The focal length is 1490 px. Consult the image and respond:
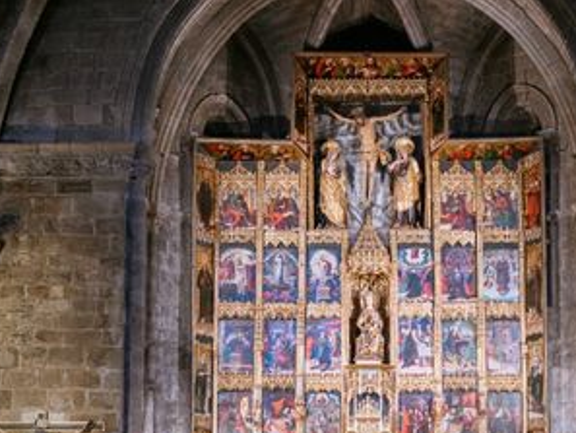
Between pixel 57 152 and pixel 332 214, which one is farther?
pixel 332 214

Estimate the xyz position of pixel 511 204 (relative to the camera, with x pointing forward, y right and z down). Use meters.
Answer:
(28.76, 4.33, -0.23)

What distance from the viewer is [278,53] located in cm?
3085

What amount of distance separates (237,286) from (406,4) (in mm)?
6416

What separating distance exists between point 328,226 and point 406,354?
9.79 feet

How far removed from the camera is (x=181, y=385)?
27.5 metres

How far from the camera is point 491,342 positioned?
92.5 ft

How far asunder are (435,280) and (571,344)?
9.94ft

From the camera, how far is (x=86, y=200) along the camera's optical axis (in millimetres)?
22648

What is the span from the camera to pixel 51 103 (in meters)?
23.0

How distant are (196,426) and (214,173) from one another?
497 cm

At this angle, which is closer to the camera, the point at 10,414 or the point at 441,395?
the point at 10,414

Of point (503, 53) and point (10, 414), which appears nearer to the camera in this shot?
point (10, 414)

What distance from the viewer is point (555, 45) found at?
25.4 meters

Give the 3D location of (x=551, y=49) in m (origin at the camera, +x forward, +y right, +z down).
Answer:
(25.79, 4.57, -2.88)

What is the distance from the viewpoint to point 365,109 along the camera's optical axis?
29.8 m

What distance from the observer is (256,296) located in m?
28.6

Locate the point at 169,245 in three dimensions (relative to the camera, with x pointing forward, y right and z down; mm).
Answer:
(27410, -2170, 538)

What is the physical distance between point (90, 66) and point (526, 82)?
377 inches

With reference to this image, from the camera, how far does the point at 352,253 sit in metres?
28.5

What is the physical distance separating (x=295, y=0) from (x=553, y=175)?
626cm
